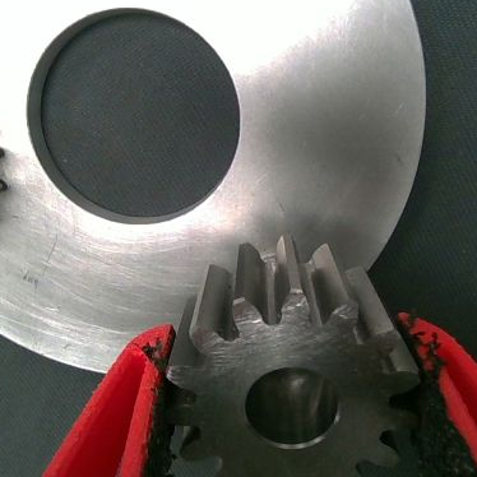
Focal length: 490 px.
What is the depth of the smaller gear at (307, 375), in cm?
7.9
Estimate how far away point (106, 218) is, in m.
0.122
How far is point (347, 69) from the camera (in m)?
0.112
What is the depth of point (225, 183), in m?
0.119
